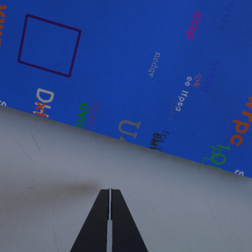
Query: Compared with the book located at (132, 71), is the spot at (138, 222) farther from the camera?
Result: Yes
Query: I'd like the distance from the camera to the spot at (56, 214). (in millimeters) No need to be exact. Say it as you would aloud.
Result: One hundred forty-one millimetres
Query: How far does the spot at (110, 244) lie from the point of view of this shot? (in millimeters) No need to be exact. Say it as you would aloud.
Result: One hundred forty-six millimetres
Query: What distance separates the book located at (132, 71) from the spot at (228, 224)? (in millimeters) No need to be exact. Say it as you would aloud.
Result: One hundred three millimetres
